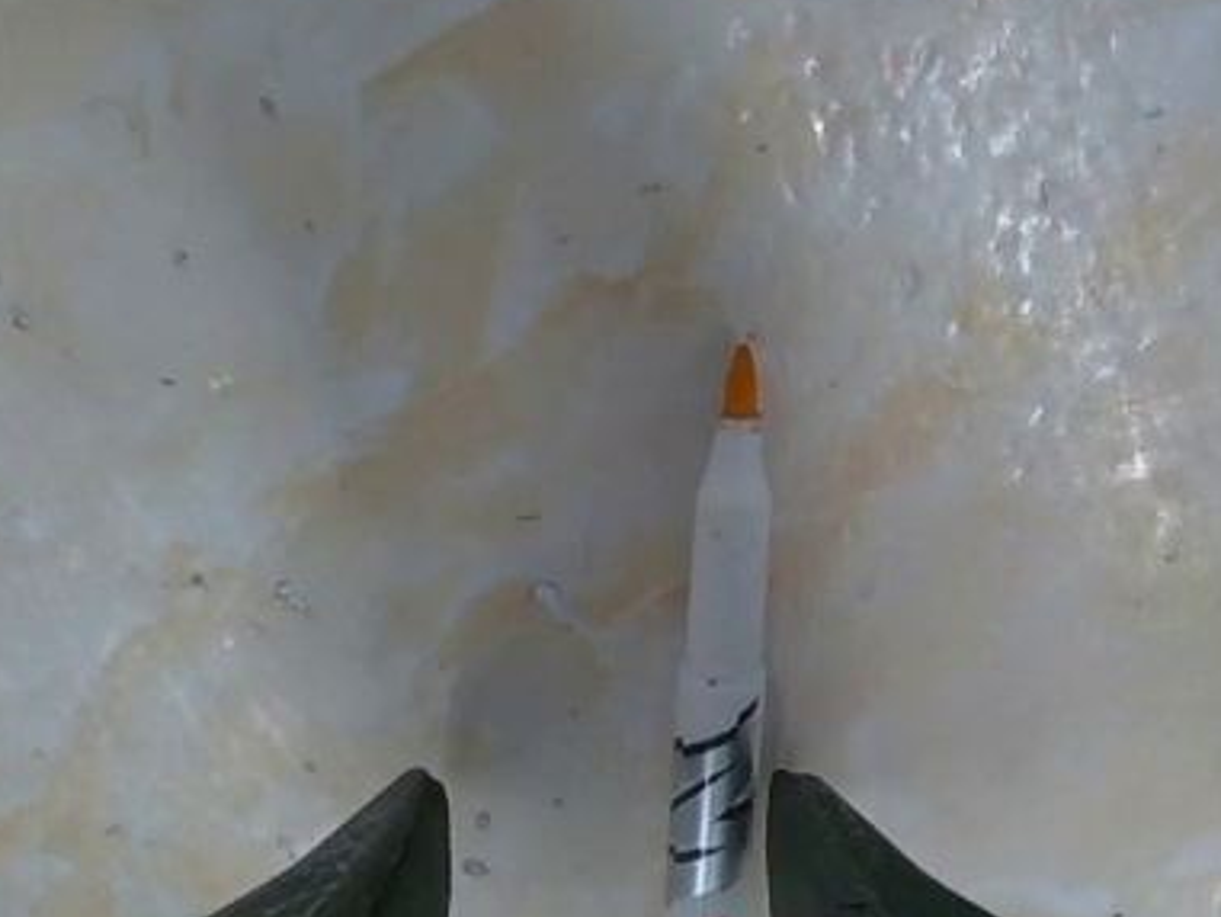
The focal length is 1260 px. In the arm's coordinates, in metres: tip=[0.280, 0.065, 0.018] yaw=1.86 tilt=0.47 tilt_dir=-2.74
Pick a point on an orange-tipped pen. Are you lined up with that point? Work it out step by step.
Orange-tipped pen: pixel (719, 780)
Spot straight below the gripper: (615, 773)
Error right in the picture ≈ 0.013 m
Error up in the picture ≈ 0.004 m
Picture right, in the arm's axes = (cos(yaw), sin(yaw)) = (cos(1.86), sin(1.86)) = (-0.285, 0.958)
Picture up, in the arm's axes = (-sin(yaw), cos(yaw)) = (-0.958, -0.285)
Move = error right × picture right + error up × picture up = 0.013 × (-0.285, 0.958) + 0.004 × (-0.958, -0.285) = (-0.008, 0.011) m
New position = tip + move = (0.280, 0.065) + (-0.008, 0.011) = (0.272, 0.076) m
Distance to move = √((-0.008)² + 0.011²) = 0.014 m
Lined up (within 0.02 m)? 0.014 < 0.02, so yes
